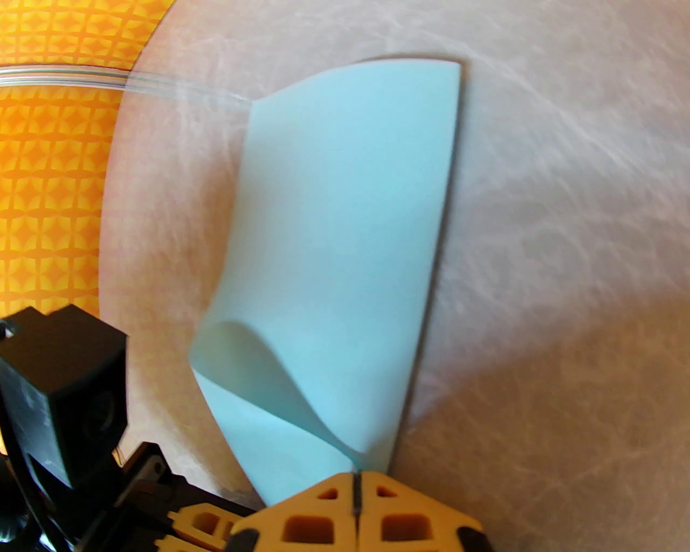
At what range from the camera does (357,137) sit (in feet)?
0.303

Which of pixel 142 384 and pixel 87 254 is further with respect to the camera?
pixel 87 254

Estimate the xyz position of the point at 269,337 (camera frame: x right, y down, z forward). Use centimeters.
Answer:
(-2.7, 1.5, 12.2)

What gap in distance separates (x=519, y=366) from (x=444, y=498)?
0.132ft

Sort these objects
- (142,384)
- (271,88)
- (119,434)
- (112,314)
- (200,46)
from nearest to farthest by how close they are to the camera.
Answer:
(119,434) → (271,88) → (200,46) → (142,384) → (112,314)

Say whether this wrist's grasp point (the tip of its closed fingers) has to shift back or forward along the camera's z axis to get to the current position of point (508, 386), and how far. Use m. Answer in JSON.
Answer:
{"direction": "back", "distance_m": 0.022}

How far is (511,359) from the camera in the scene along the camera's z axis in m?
0.068

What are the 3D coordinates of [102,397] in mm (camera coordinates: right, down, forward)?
(-73, 30, 84)

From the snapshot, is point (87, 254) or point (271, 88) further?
point (87, 254)

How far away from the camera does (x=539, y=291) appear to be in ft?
0.207

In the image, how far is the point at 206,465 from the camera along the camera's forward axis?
18.4 cm

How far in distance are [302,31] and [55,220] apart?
0.640 m

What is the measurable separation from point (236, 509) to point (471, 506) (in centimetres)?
9.6

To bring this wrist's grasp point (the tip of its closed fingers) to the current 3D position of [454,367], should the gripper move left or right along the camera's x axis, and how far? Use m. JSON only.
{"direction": "right", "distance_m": 0.021}

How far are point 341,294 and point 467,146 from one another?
5.0 cm

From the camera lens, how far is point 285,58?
4.68 inches

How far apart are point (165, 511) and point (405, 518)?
0.324ft

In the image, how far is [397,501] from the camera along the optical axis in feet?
0.237

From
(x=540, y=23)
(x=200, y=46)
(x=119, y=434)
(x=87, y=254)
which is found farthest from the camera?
(x=87, y=254)

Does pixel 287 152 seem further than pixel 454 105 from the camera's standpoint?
Yes

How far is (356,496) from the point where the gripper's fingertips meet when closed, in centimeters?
1.5

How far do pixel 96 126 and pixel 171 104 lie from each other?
491mm

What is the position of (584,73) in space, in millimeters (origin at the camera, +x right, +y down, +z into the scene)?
(49, -46, 50)

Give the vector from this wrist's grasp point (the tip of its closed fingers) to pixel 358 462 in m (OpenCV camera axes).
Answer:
(0.000, -0.001, 0.006)

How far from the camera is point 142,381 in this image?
280mm

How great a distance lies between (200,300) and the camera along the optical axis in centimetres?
16.9

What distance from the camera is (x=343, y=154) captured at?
9.6cm
